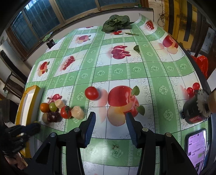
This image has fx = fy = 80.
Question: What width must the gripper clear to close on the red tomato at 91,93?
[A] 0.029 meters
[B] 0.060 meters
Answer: [A] 0.029 meters

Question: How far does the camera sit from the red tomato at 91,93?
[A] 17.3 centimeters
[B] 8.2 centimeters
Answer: [A] 17.3 centimeters

